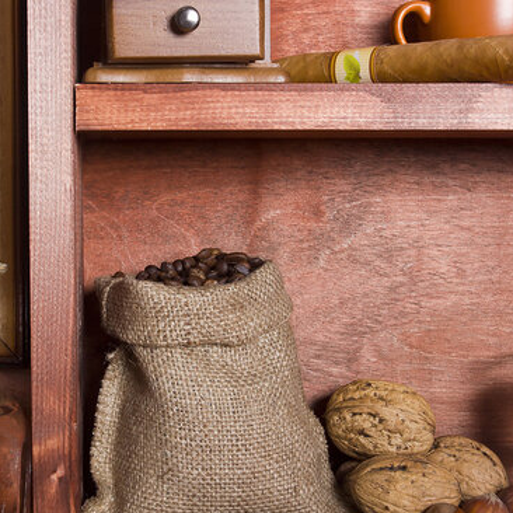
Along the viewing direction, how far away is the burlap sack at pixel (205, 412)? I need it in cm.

47 centimeters

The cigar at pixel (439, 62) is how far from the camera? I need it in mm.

471 millimeters

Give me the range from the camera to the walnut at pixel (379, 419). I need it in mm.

505 millimeters

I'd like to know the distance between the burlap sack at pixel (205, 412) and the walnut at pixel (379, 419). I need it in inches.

3 inches

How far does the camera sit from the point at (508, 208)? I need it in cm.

55 centimeters

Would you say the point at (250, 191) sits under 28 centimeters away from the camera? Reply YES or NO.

NO

